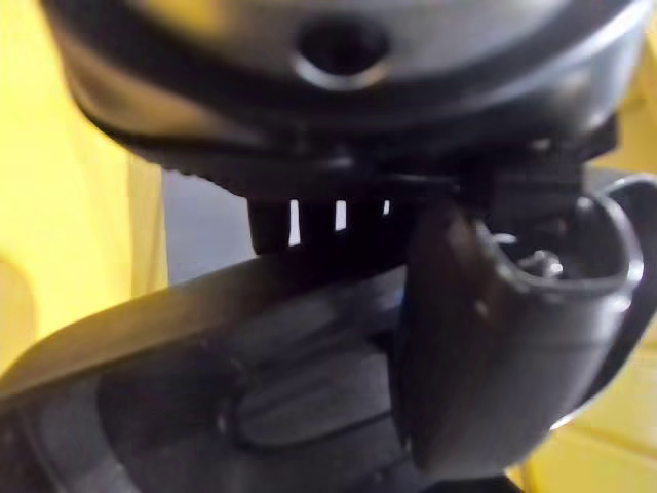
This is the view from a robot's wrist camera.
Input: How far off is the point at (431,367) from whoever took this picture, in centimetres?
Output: 6.6 centimetres.
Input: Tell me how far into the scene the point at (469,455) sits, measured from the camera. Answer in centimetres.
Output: 6.6 centimetres.
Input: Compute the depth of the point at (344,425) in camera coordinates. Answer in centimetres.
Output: 9.2 centimetres.
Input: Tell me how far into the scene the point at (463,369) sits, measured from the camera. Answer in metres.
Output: 0.058 metres.
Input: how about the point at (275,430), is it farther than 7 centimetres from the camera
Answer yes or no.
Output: Yes.
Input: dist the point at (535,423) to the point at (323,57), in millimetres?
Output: 71 millimetres.
